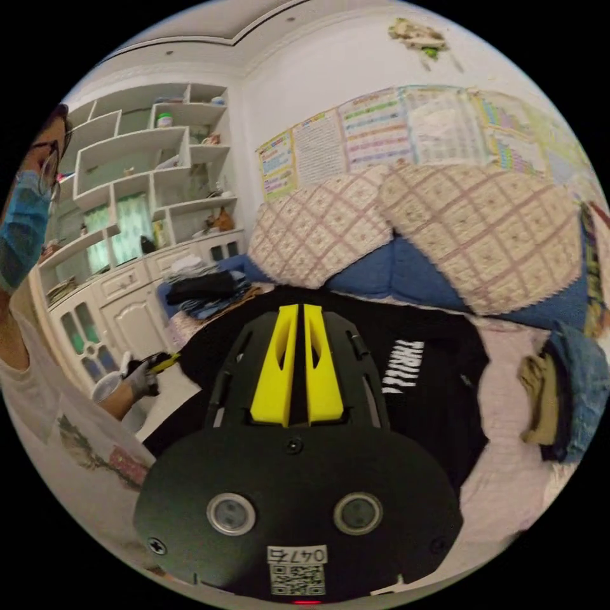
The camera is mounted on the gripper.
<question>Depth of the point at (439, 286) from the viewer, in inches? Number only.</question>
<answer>23.6</answer>
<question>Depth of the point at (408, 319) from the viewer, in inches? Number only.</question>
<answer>24.8</answer>
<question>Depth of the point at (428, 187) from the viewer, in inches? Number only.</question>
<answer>22.6</answer>
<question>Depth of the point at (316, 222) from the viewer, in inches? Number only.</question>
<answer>37.4</answer>
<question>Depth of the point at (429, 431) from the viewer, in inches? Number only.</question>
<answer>10.0</answer>
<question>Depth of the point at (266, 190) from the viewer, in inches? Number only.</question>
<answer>64.8</answer>
